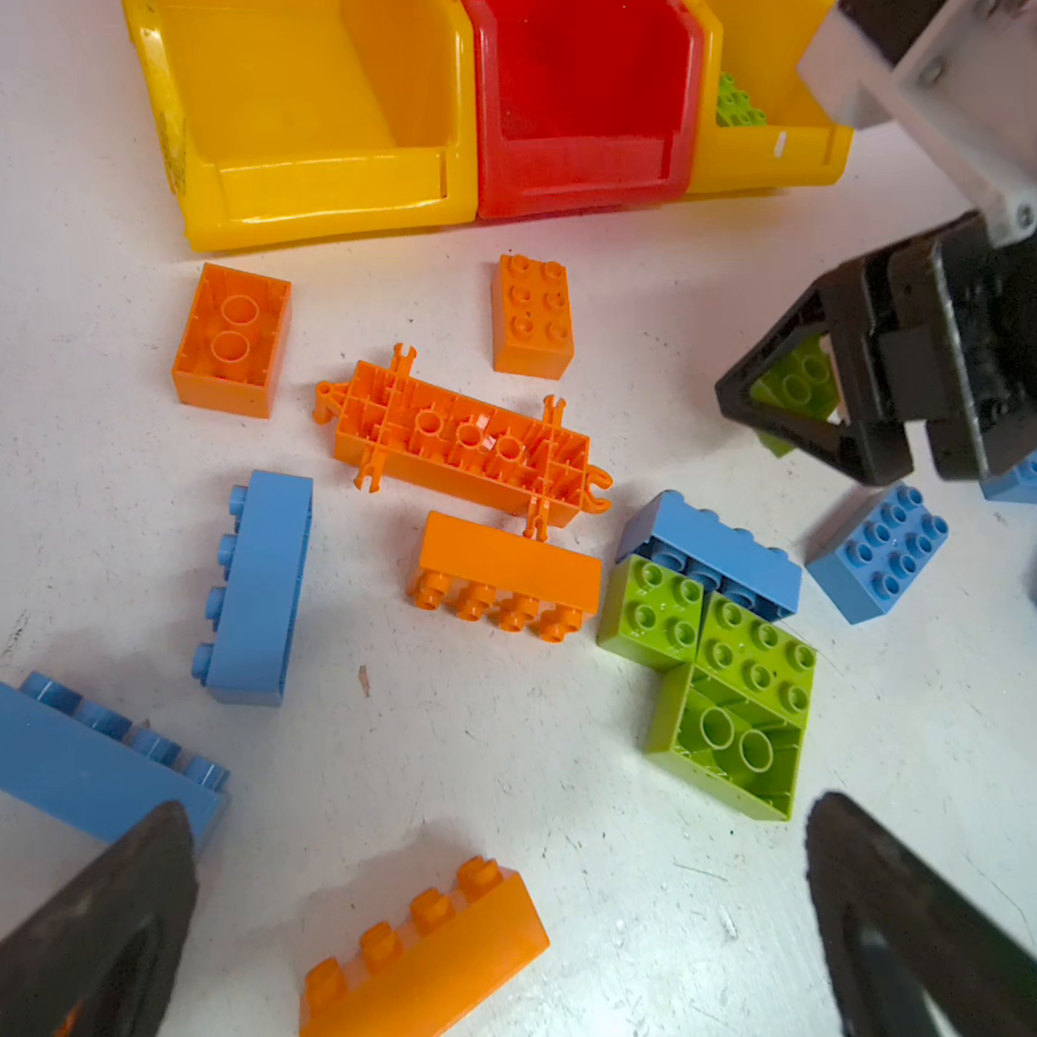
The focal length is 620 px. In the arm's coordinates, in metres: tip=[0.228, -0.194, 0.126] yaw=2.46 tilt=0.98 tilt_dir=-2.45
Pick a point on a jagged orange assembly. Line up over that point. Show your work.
Jagged orange assembly: pixel (455, 445)
Spot straight below the gripper: (380, 842)
Offset right in the picture ≈ 0.015 m
Offset up in the picture ≈ 0.124 m
Picture right, in the arm's axes = (cos(yaw), sin(yaw)) = (cos(2.46), sin(2.46)) = (-0.777, 0.630)
Picture up, in the arm's axes = (-sin(yaw), cos(yaw)) = (-0.630, -0.777)
Move = offset right × picture right + offset up × picture up = 0.015 × (-0.777, 0.630) + 0.124 × (-0.630, -0.777) = (-0.090, -0.087) m
Target = tip + move = (0.228, -0.194) + (-0.090, -0.087) = (0.138, -0.281) m
Distance to move = √((-0.090)² + (-0.087)²) = 0.125 m
Lined up before moving (within 0.02 m)? 0.125 ≥ 0.02, so no
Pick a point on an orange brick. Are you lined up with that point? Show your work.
Orange brick: pixel (427, 947)
Spot straight below the gripper: (380, 842)
Offset right in the picture ≈ 0.010 m
Offset up in the picture ≈ -0.023 m
Picture right, in the arm's axes = (cos(yaw), sin(yaw)) = (cos(2.46), sin(2.46)) = (-0.777, 0.630)
Picture up, in the arm's axes = (-sin(yaw), cos(yaw)) = (-0.630, -0.777)
Move = offset right × picture right + offset up × picture up = 0.010 × (-0.777, 0.630) + (-0.023) × (-0.630, -0.777) = (0.007, 0.024) m
Target = tip + move = (0.228, -0.194) + (0.007, 0.024) = (0.235, -0.170) m
Distance to move = √(0.007² + 0.024²) = 0.025 m
Lined up (within 0.02 m)? 0.025 ≥ 0.02, so no
